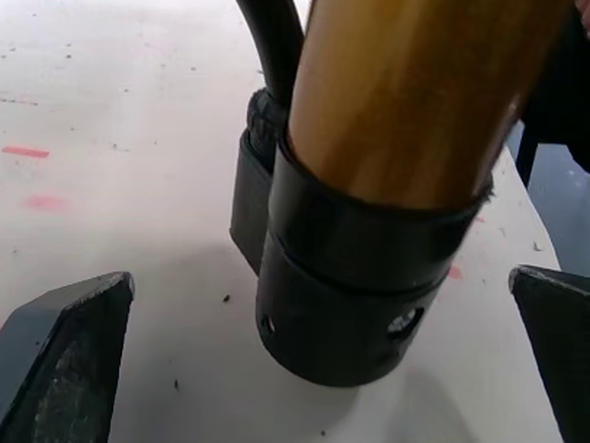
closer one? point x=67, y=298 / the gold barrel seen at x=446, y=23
the gold barrel seen at x=446, y=23

